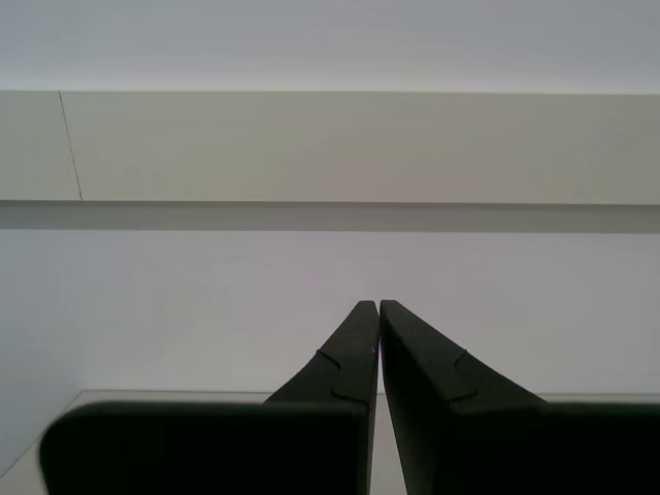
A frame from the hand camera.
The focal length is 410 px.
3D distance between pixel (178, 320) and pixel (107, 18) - 35.3 centimetres.
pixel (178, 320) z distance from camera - 52.7 centimetres.
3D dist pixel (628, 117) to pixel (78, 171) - 57.7 centimetres.
